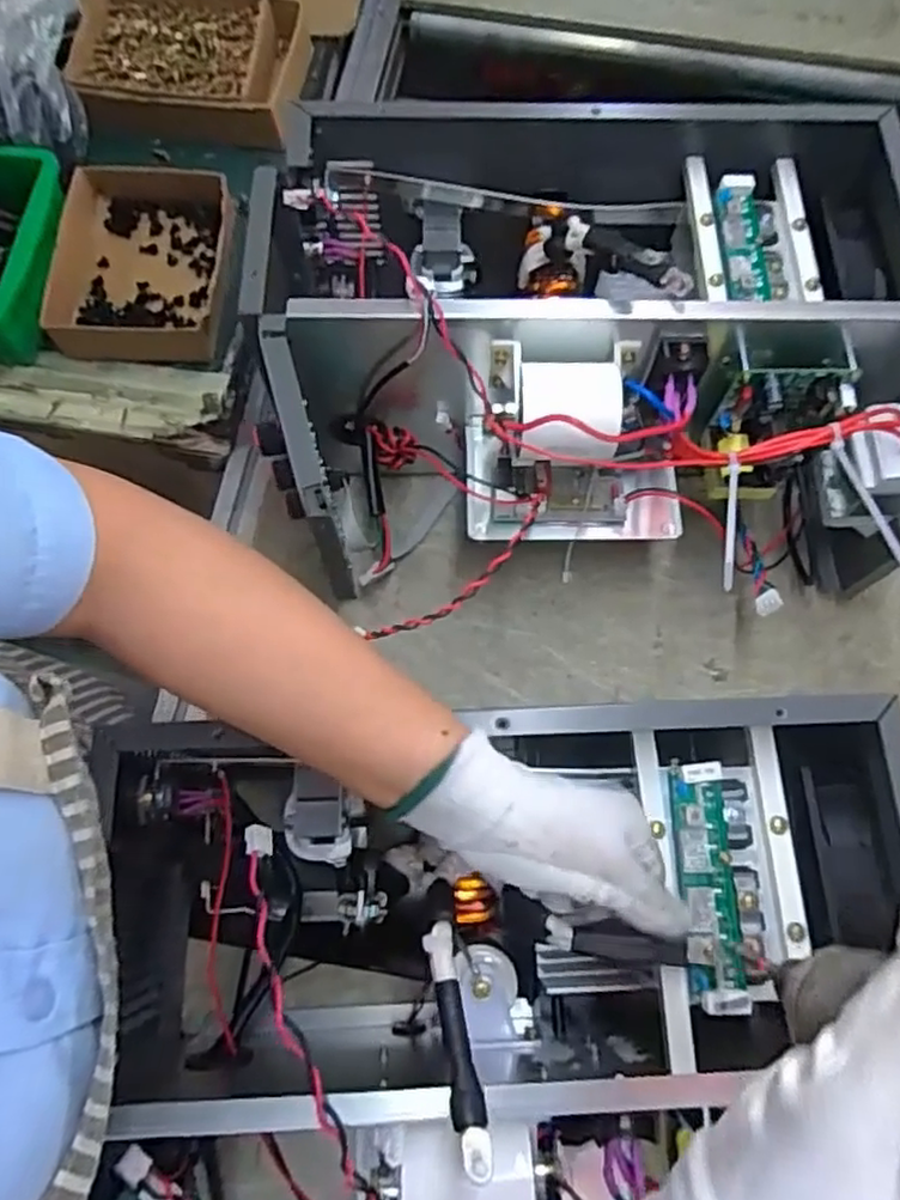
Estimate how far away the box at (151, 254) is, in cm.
67.9
